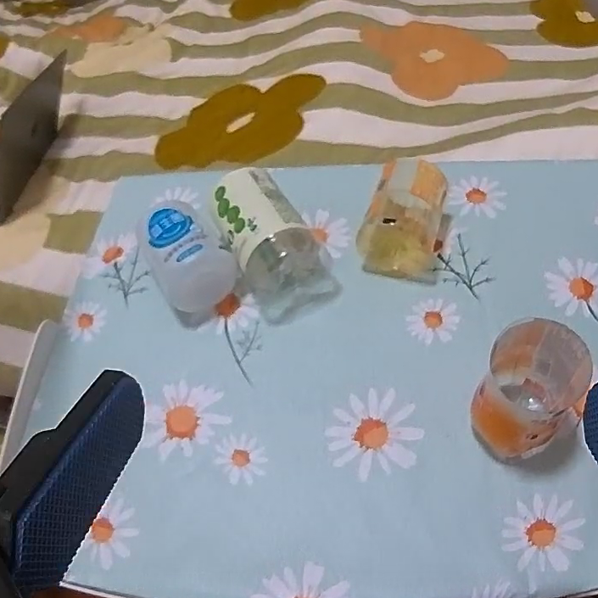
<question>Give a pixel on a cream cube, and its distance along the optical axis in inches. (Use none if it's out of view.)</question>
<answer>none</answer>
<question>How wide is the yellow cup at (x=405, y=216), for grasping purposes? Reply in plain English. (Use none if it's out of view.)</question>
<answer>Somewhere near 2.4 in.</answer>
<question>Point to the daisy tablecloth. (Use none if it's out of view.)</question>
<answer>(x=371, y=523)</answer>
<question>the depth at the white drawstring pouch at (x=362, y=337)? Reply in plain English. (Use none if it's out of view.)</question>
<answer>none</answer>
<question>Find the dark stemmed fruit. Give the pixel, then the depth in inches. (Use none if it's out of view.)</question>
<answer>none</answer>
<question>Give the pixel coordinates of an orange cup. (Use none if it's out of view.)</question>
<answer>(x=532, y=392)</answer>
